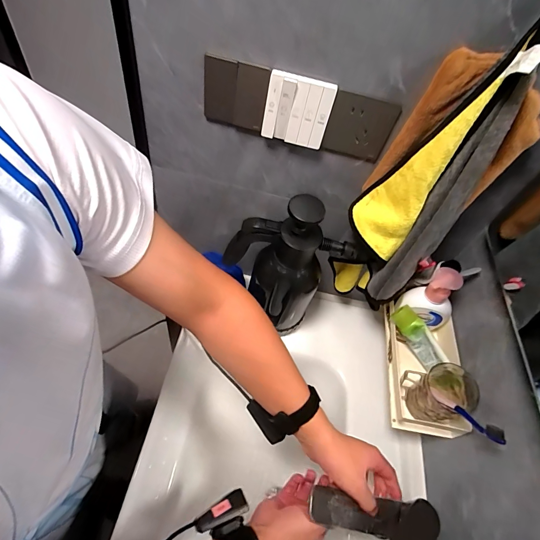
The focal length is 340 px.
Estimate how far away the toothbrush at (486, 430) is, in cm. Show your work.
Edge pixels: (432, 395), (505, 440)
True span across the view ≈ 11.8 cm
Apparent span = √((505 - 432)² + (440 - 395)²) = 86 px
Distance from the camera = focal length × true span / apparent span = 340 × 11.8 / 86 = 46.7 cm
